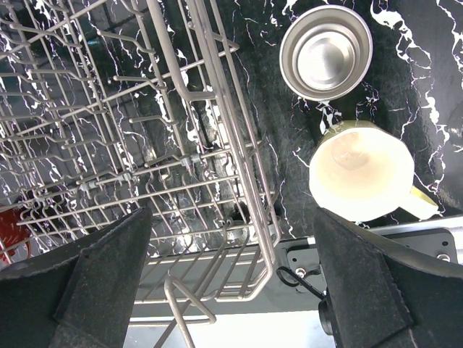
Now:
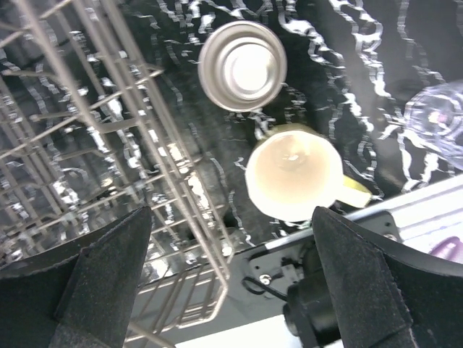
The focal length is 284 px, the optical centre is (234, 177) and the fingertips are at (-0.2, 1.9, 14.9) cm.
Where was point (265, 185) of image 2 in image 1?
[325, 179]
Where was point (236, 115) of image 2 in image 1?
[304, 104]
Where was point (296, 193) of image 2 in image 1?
[356, 193]
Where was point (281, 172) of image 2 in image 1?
[343, 169]
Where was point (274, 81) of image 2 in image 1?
[351, 73]
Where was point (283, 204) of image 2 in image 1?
[342, 201]
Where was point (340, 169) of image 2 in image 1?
[411, 175]
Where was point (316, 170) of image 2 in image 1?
[381, 172]
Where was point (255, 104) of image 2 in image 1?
[327, 95]
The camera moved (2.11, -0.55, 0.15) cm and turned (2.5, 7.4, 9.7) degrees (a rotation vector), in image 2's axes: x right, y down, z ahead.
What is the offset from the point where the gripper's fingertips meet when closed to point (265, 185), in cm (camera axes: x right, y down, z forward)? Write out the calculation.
In image 1: (325, 179)
Lens distortion: small
Without the rotation = (325, 179) rotated by (-2.5, -7.4, -9.7) degrees = (286, 179)
Parallax in x = 286 - 265 = 21 px
Pixels from centre = 286 - 234 = 52 px
Depth = (focal length × move right - pixels from centre × move ahead) / parallax = (284 × 2.11 - 52 × 0.15) / 21 = (599.24 - 7.8) / 21 = 591.44 / 21 = 28.2 cm
Right of the camera = (x - centre x) × depth / focal length = (265 - 234) × 28.2 / 284 = 3.1 cm
Down from the camera = (y - centre y) × depth / focal length = (185 - 177) × 28.2 / 284 = 0.8 cm
From the fingertips = (right, down, depth) - fingertips = (3.1, 0.8, 28.2) - (-0.2, 1.9, 14.9) = (3.3, -1.1, 13.3) cm
Between the fingers? no
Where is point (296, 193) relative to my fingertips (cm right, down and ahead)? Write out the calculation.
In image 1: (356, 193)
Lens distortion: small
Without the rotation = (356, 193) rotated by (-2.5, -7.4, -9.7) degrees = (317, 188)
Parallax in x = 317 - 296 = 21 px
Pixels from centre = 317 - 234 = 83 px
Depth = (focal length × move right - pixels from centre × move ahead) / parallax = (284 × 2.11 - 83 × 0.15) / 21 = (599.24 - 12.45) / 21 = 586.79 / 21 = 27.9 cm
Right of the camera = (x - centre x) × depth / focal length = (296 - 234) × 27.9 / 284 = 6.1 cm
Down from the camera = (y - centre y) × depth / focal length = (193 - 177) × 27.9 / 284 = 1.6 cm
From the fingertips = (right, down, depth) - fingertips = (6.1, 1.6, 27.9) - (-0.2, 1.9, 14.9) = (6.3, -0.3, 13.0) cm
Between the fingers? no
